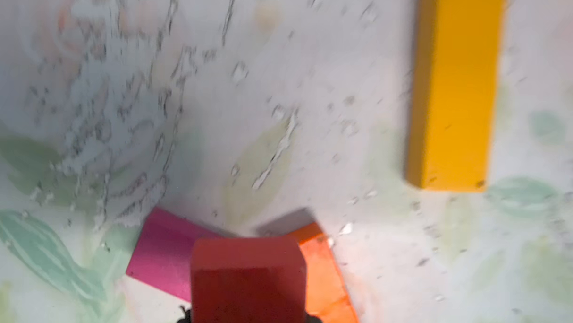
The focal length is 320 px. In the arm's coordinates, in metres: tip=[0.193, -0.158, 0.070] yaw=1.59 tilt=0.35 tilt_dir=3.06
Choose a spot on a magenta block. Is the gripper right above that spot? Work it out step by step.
Magenta block: pixel (159, 260)
Spot straight below the gripper: (247, 319)
Error right in the image: about -0.039 m
Error up in the image: about -0.010 m (measured parallel to the ground, though from here the point appears above the landing spot)
Image right, in the arm's axes = (cos(yaw), sin(yaw)) = (cos(1.59), sin(1.59)) = (-0.019, 1.000)
Image up, in the arm's axes = (-sin(yaw), cos(yaw)) = (-1.000, -0.019)
Move = error right * image right + error up * image up = -0.039 * (-0.019, 1.000) + (-0.010) * (-1.000, -0.019) = (0.011, -0.039) m
Target = tip + move = (0.193, -0.158) + (0.011, -0.039) = (0.204, -0.197) m
Distance to move = sqrt(0.011^2 + (-0.039)^2) = 0.041 m
Lined up (within 0.02 m)? 0.041 >= 0.02, so no
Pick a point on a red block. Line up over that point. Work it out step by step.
Red block: pixel (248, 274)
Spot straight below the gripper: (247, 319)
Error right in the image: about -0.001 m
Error up in the image: about 0.024 m
Image right, in the arm's axes = (cos(yaw), sin(yaw)) = (cos(1.59), sin(1.59)) = (-0.019, 1.000)
Image up, in the arm's axes = (-sin(yaw), cos(yaw)) = (-1.000, -0.019)
Move = error right * image right + error up * image up = -0.001 * (-0.019, 1.000) + 0.024 * (-1.000, -0.019) = (-0.024, -0.001) m
Target = tip + move = (0.193, -0.158) + (-0.024, -0.001) = (0.169, -0.159) m
Distance to move = sqrt((-0.024)^2 + (-0.001)^2) = 0.024 m
Lined up to begin with (within 0.02 m)? 0.024 >= 0.02, so no
